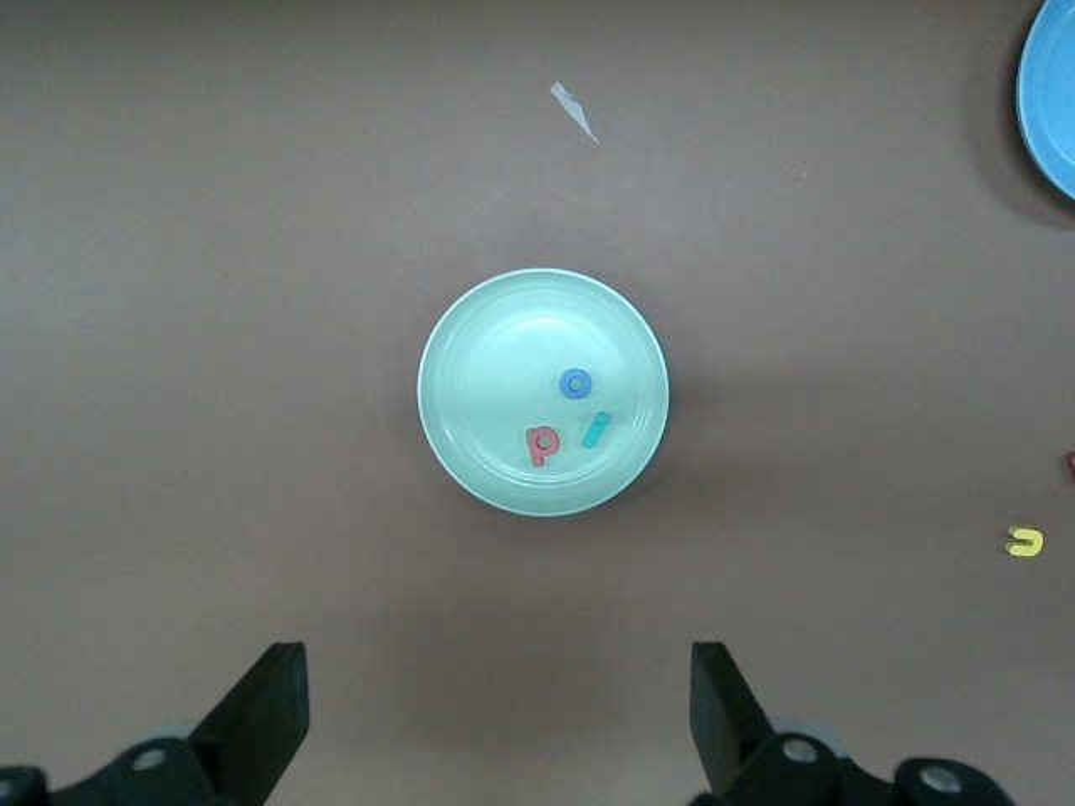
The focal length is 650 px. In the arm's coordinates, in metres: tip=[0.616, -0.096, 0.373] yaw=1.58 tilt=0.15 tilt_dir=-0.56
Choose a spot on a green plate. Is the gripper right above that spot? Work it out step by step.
Green plate: at (543, 376)
Where the gripper would land: (566, 390)
Offset right in the image ≈ -0.019 m
Offset up in the image ≈ 0.011 m
Image right, in the arm's axes = (cos(yaw), sin(yaw)) = (cos(1.58), sin(1.58)) = (-0.009, 1.000)
Image up, in the arm's axes = (-sin(yaw), cos(yaw)) = (-1.000, -0.009)
Move = offset right × image right + offset up × image up = -0.019 × (-0.009, 1.000) + 0.011 × (-1.000, -0.009) = (-0.011, -0.019) m
Target = tip + move = (0.616, -0.096) + (-0.011, -0.019) = (0.605, -0.115) m
Length of the move = √((-0.011)² + (-0.019)²) = 0.022 m
Lined up (within 0.02 m)? 0.022 ≥ 0.02, so no
